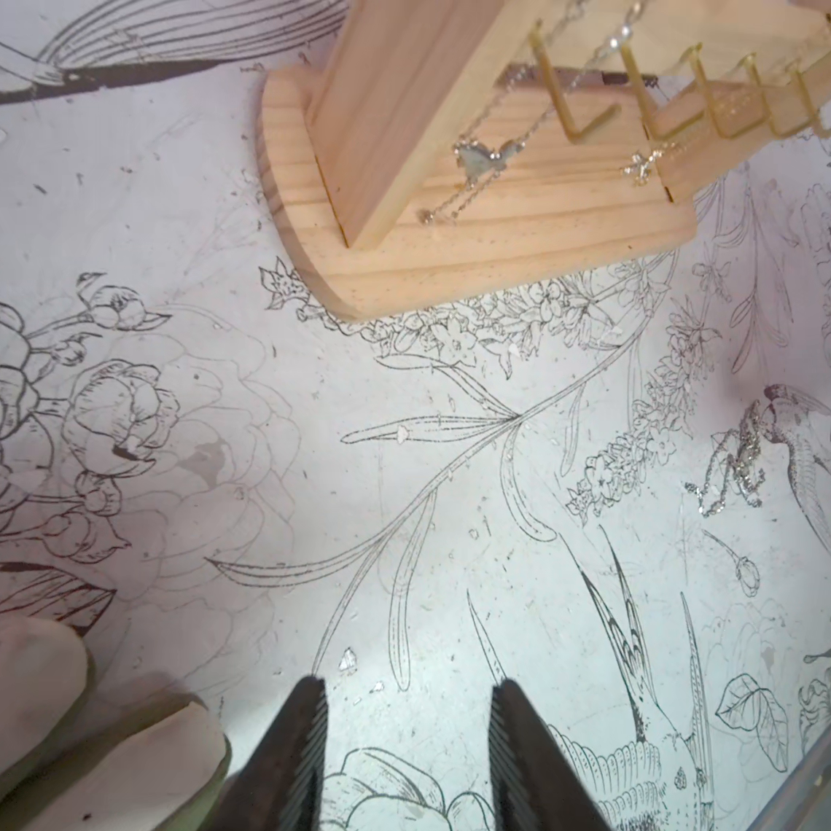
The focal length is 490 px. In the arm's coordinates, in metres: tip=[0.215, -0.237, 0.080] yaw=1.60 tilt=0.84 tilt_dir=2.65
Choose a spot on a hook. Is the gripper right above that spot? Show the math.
Hook: at (539, 52)
Where the gripper would land: (302, 648)
Error right in the picture ≈ 0.024 m
Error up in the picture ≈ 0.140 m
Picture right, in the arm's axes = (cos(yaw), sin(yaw)) = (cos(1.60), sin(1.60)) = (-0.029, 1.000)
Picture up, in the arm's axes = (-sin(yaw), cos(yaw)) = (-1.000, -0.029)
Move = error right * picture right + error up * picture up = 0.024 * (-0.029, 1.000) + 0.140 * (-1.000, -0.029) = (-0.141, 0.020) m
New position = tip + move = (0.215, -0.237) + (-0.141, 0.020) = (0.074, -0.217) m
Length of the move = sqrt((-0.141)^2 + 0.020^2) = 0.142 m
Lined up (within 0.02 m)? 0.142 >= 0.02, so no
